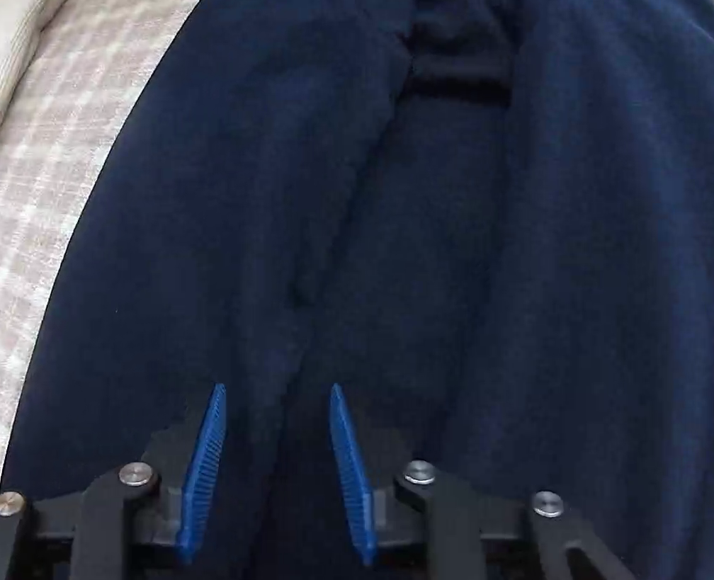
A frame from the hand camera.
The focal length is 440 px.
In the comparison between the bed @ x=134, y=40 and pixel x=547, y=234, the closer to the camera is pixel x=547, y=234.
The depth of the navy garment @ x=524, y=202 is 0.127 m.
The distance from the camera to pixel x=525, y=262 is 0.122 m.
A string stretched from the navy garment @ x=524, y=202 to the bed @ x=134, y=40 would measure 0.259 m.
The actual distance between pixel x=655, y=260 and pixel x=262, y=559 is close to 0.149 m.
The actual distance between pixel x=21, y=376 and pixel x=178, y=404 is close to 0.121 m.
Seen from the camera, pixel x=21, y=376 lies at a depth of 0.171 m.
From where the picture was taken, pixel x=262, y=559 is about 0.116 m away.
